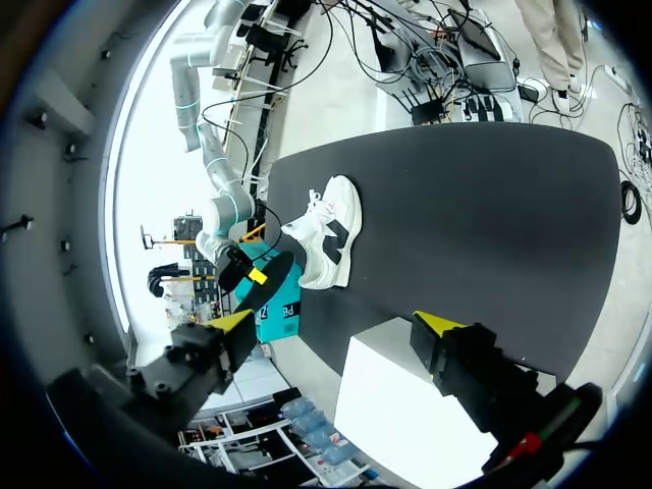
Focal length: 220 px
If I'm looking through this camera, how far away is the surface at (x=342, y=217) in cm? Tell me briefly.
Roughly 49.3 centimetres.
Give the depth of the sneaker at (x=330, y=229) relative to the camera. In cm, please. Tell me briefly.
Maybe 49.7 centimetres.
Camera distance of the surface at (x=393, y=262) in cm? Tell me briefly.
43.9 centimetres or so.
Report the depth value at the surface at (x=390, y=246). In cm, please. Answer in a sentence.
It's roughly 44.6 centimetres from the lens.
